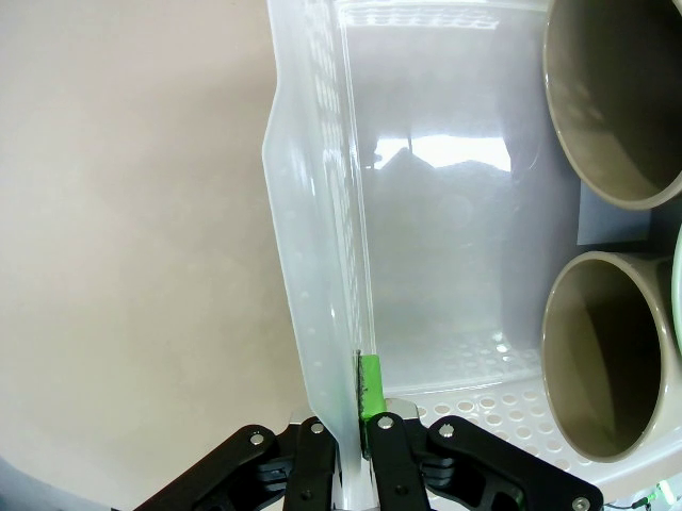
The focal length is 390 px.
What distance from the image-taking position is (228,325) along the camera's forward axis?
18.4cm

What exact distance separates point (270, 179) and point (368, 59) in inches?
3.58

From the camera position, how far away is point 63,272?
17.9 centimetres

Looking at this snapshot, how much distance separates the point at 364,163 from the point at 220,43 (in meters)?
0.080

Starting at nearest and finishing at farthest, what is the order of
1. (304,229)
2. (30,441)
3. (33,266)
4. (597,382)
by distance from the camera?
(304,229)
(597,382)
(33,266)
(30,441)

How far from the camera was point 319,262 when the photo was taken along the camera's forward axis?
0.277ft

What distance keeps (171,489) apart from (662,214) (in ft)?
0.788

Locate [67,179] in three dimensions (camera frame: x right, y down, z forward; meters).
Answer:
(-0.140, -0.042, 0.160)

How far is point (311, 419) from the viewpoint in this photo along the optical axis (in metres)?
0.102

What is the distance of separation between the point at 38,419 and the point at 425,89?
1.176ft

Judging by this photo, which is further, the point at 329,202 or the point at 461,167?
the point at 461,167

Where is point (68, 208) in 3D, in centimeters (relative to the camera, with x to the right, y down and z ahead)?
(-14.2, -2.8, 16.6)

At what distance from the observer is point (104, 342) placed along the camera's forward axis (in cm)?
19.3

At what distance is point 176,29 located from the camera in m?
0.135

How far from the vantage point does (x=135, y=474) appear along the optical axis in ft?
0.778

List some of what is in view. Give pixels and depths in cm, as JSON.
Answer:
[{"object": "thin wall", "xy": [321, 267], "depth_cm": 8.5}]

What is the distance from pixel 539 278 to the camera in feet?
0.547
